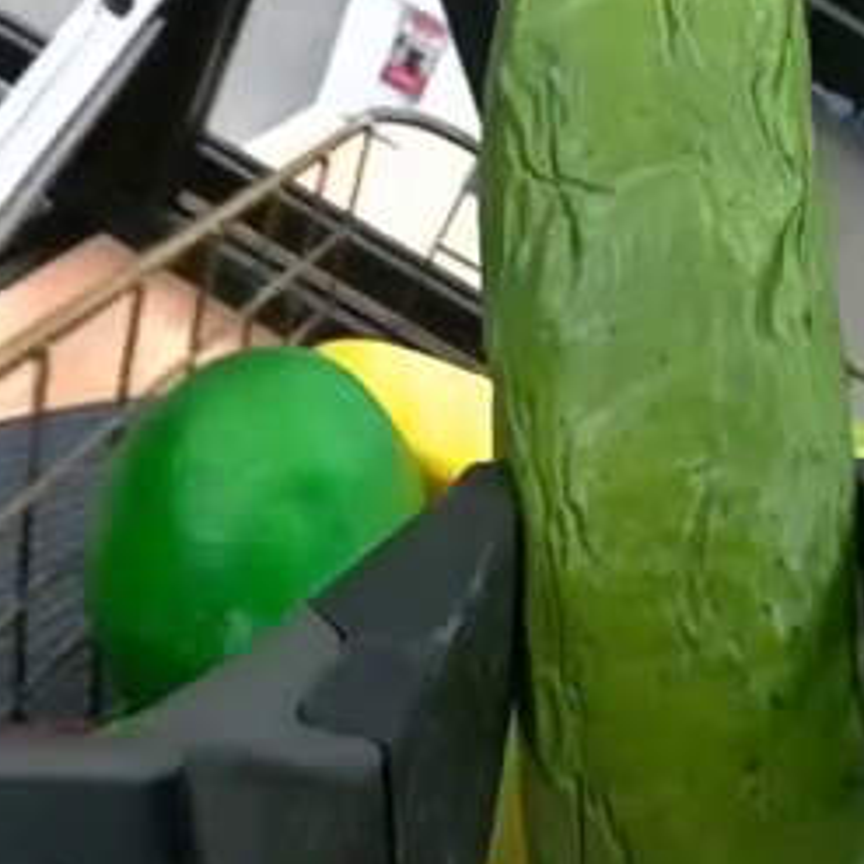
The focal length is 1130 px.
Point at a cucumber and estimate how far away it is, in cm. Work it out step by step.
Location: (673, 232)
Endpoints: (488, 361), (841, 343)
Size in the image = sqrt((841 - 488)**2 + (361 - 343)**2) = 353 px
Real size ~ 3.1 cm
Distance from the camera = focal length * real size / size in the image = 1130 * 3.1 / 353 = 9.9 cm
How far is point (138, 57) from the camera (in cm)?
37.0
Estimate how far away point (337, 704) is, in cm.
6.1
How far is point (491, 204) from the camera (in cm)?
10.4
